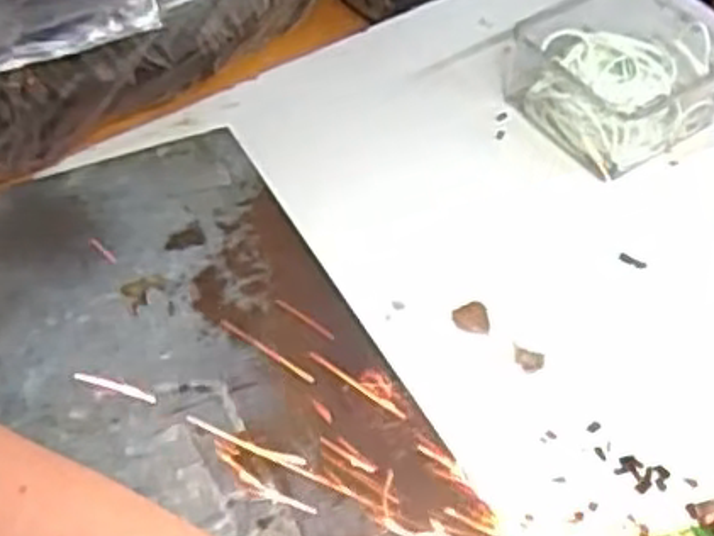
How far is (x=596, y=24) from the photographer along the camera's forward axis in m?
0.652

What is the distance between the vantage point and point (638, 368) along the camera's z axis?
0.522 m

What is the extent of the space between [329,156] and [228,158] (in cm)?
5.9

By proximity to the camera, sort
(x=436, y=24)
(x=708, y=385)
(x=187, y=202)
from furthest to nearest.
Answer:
1. (x=436, y=24)
2. (x=187, y=202)
3. (x=708, y=385)

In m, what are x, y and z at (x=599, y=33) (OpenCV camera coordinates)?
(0.147, -0.142, 0.634)

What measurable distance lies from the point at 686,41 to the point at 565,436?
277 mm

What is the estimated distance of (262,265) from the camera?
0.550 metres

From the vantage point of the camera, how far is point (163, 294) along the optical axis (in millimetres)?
531

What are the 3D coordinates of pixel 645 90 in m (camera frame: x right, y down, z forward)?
(0.173, -0.106, 0.625)

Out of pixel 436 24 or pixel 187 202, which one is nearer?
pixel 187 202

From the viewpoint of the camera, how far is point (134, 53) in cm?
61.8

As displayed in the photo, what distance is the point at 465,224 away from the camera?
0.575 metres

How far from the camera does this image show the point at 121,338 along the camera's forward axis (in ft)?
1.700

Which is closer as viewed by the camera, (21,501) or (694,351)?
(21,501)

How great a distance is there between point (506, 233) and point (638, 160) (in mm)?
100

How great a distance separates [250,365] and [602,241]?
0.693ft

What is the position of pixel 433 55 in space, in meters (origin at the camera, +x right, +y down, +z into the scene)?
(0.049, -0.137, 0.677)

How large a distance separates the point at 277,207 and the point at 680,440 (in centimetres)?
24.6

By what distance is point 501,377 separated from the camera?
51.5 centimetres

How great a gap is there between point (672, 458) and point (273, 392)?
0.634 ft

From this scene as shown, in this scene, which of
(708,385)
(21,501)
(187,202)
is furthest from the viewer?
(187,202)

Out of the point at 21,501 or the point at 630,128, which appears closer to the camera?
the point at 21,501

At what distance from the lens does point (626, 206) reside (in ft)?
1.951
